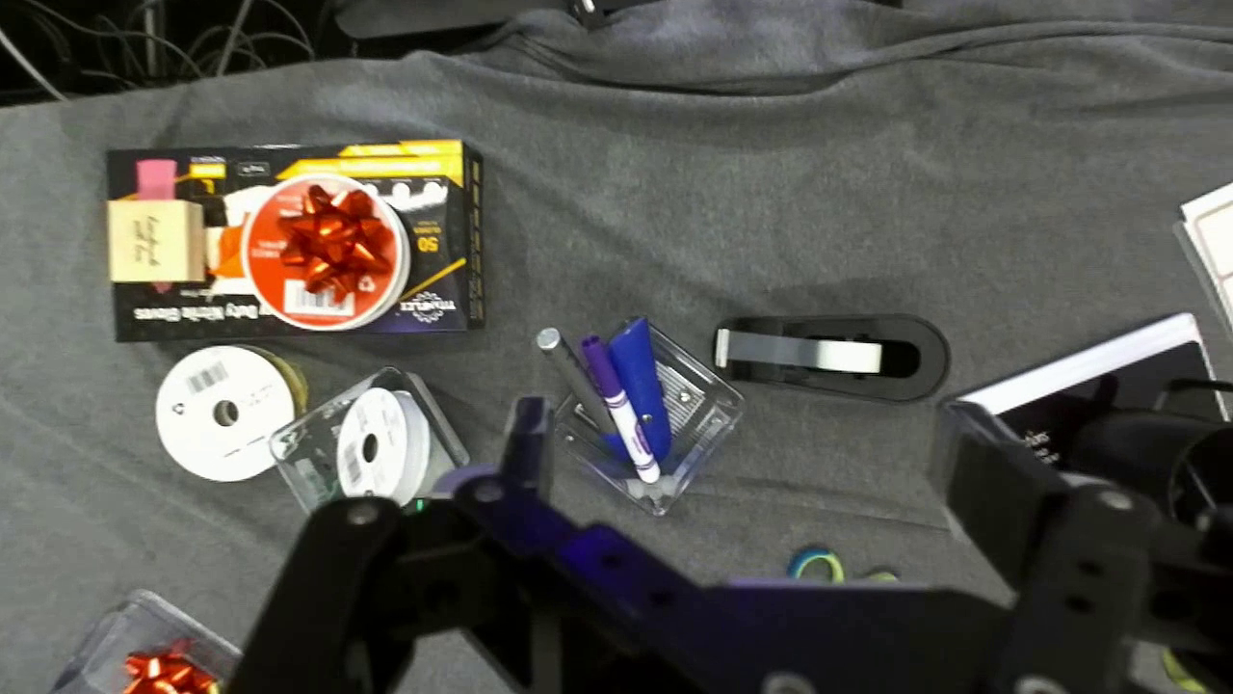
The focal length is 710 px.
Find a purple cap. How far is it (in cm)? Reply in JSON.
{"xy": [592, 345], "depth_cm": 44.6}
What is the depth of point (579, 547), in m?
0.093
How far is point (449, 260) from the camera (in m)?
0.478
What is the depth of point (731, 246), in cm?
54.3
